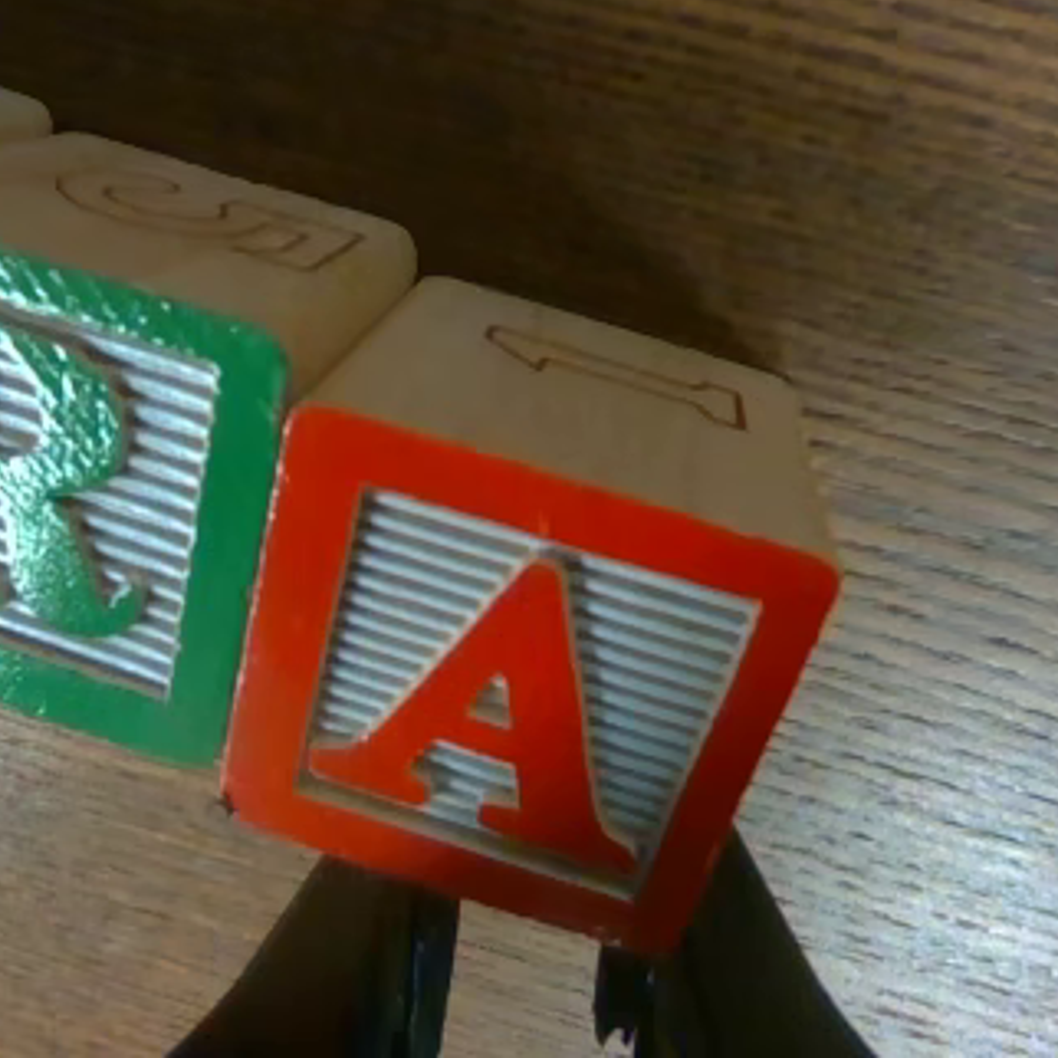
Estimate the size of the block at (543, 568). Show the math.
Actual span ≈ 3.9 cm
Opposite edges: (445, 892), (617, 329)
Span in the image = √((617 - 445)² + (892 - 329)²) = 589 px
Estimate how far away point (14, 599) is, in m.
0.063
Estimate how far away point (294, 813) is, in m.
0.065
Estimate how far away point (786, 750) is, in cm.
9.3
